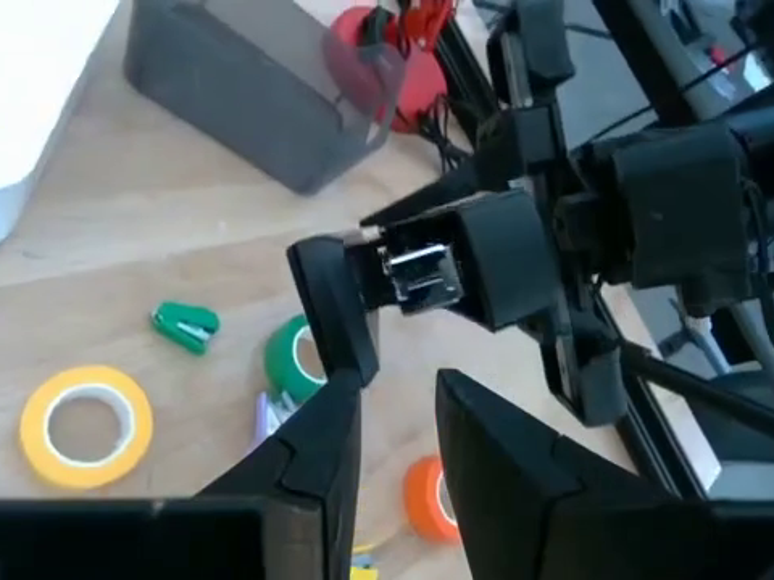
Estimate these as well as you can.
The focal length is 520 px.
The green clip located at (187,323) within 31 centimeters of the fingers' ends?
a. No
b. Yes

b

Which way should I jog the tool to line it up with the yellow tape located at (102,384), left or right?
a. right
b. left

b

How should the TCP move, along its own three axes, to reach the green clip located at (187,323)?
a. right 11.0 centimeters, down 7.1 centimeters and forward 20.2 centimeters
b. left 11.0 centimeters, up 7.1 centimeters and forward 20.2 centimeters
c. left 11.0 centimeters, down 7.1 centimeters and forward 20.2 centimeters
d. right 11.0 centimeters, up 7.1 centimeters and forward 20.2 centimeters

c

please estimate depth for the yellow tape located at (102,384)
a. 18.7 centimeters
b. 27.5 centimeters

b

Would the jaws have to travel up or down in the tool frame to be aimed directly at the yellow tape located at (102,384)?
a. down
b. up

a

